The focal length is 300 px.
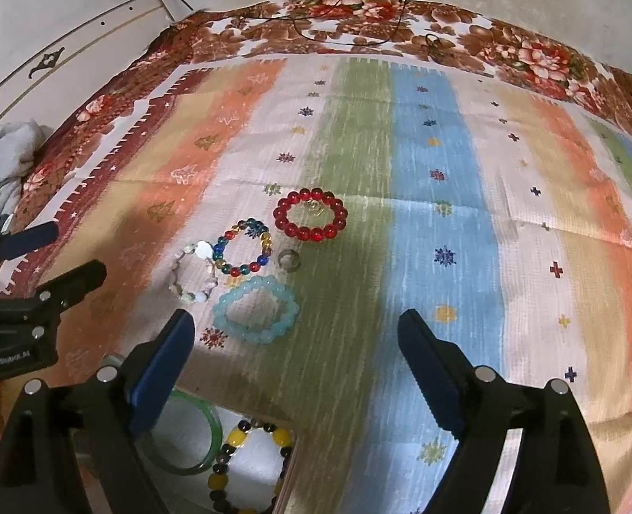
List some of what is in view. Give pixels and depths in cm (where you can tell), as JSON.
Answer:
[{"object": "multicoloured bracelet", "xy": [245, 247]}, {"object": "red bracelet", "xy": [310, 214]}, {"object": "yellow-and-black bead bracelet", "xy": [249, 473]}, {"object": "pearly bracelet", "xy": [195, 274]}, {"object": "pale blue bracelet", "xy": [256, 308]}, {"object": "open box", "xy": [283, 478], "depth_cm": 16.9}]

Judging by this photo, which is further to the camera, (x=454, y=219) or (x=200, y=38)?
(x=200, y=38)

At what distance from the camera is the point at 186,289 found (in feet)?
0.851

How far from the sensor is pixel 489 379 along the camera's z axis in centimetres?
7.1

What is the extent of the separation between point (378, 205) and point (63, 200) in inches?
18.97

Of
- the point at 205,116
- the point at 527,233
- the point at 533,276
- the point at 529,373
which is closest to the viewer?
the point at 529,373

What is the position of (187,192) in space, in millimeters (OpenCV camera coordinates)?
(-158, -78, 333)

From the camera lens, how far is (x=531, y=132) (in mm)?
369

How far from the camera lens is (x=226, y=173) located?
13.62 inches

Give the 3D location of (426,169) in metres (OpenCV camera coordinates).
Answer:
(0.136, -0.104, 0.329)

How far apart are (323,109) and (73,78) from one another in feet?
2.616

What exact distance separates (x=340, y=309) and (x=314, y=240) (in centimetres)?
7.5

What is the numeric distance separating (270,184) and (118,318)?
0.727 ft

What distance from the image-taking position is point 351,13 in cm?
66.6

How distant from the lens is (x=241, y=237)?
0.291 m

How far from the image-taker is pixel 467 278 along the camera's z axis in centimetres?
25.0

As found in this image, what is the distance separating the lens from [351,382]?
0.211m

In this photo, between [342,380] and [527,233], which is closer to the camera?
[342,380]
